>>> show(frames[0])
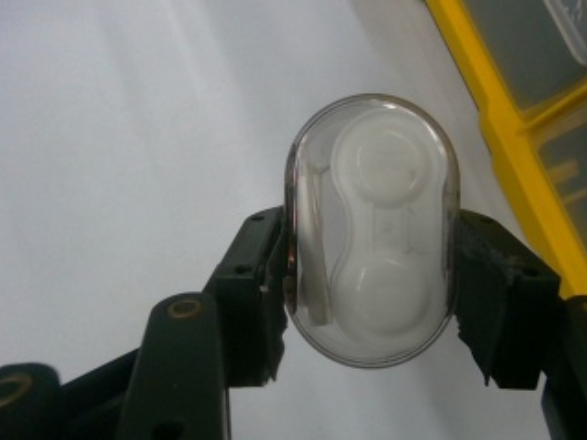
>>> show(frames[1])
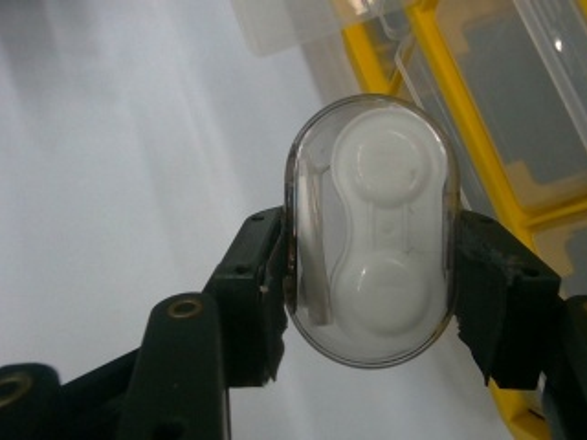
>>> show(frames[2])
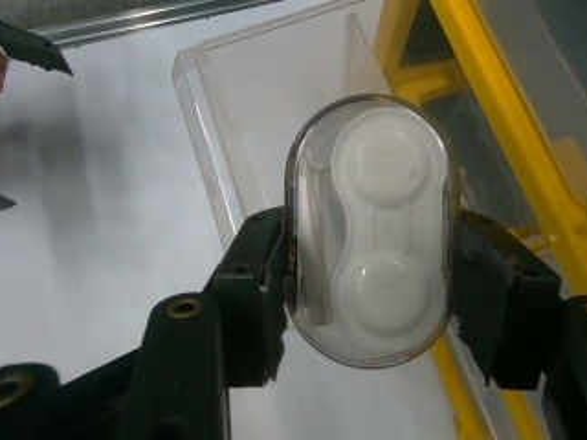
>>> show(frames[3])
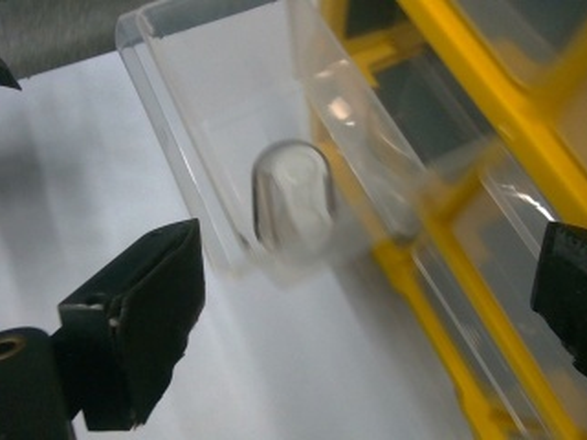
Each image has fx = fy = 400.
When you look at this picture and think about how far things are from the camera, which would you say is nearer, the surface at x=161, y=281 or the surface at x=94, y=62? surface at x=161, y=281
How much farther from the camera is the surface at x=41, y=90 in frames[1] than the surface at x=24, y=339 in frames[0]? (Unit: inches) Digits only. 4.1
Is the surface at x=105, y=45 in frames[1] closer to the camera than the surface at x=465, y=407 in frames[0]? No.
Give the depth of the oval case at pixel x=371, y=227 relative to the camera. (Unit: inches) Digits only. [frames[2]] 3.1
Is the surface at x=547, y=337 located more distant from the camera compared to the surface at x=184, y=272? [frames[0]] No.
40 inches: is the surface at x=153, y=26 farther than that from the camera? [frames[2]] No.
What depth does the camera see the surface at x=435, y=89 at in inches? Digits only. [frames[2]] 9.2
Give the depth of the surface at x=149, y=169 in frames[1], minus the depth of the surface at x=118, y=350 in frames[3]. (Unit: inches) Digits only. 10.2
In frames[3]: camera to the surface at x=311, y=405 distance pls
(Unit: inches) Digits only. 11.4
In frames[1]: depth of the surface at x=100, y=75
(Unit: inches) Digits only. 13.4
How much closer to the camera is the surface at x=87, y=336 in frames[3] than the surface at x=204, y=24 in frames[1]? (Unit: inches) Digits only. 11.0
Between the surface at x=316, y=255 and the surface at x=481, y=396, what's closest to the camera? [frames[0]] surface at x=316, y=255
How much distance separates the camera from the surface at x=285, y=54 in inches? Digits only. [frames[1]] 13.2
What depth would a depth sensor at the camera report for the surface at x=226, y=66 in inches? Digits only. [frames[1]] 13.2
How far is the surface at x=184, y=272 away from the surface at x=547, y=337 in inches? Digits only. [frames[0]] 7.8
